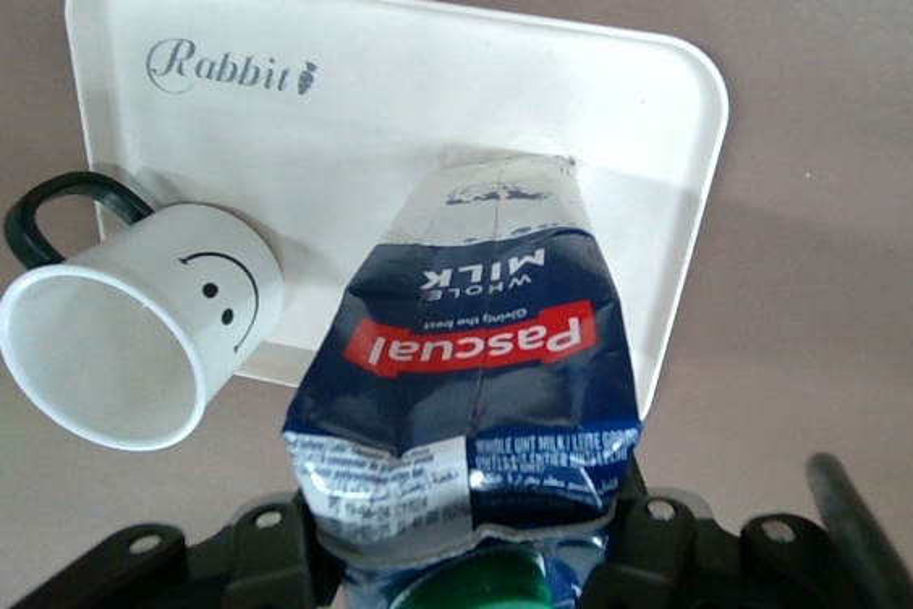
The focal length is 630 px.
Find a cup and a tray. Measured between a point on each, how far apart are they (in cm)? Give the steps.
Cup: at (123, 334), depth ≈ 31.5 cm
Tray: at (293, 106), depth ≈ 29.7 cm
Gap in the image plane ≈ 14.6 cm
Depth gap = 31.5 - 29.7 = 1.8 cm
Straight-line distance = √(gap in the image plane² + depth gap²) = √(14.6² + 1.8²) = 14.7 cm
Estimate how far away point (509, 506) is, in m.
0.105
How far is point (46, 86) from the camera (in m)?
0.312
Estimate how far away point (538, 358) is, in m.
0.118
